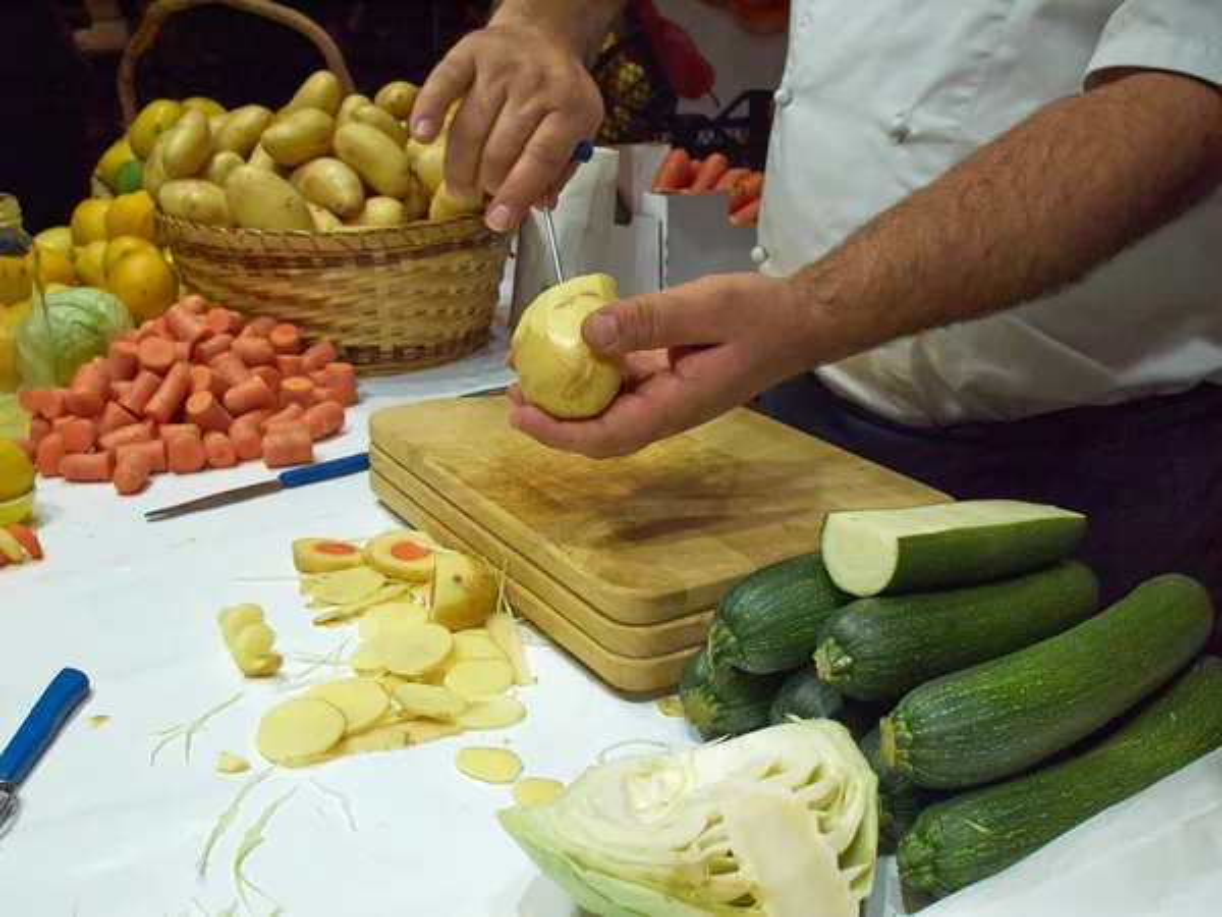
Question: distance from camera to the raw potato near <265, 202>?
a. 2.7 feet
b. 5.4 feet
c. 0.7 feet
d. 1.3 feet
Answer: b

Question: distance from camera to the knife near <267, 486>?
a. 3.1 feet
b. 4.7 feet
c. 2.1 feet
Answer: b

Question: distance from camera to the green cabbage near <68, 335>?
a. 5.4 feet
b. 9.1 feet
Answer: a

Question: distance from camera to the zucchini near <1045, 687>?
a. 5.9 feet
b. 3.4 feet
Answer: b

Question: distance from camera to the yellow lemon near <143, 284>?
a. 2.8 feet
b. 5.7 feet
Answer: b

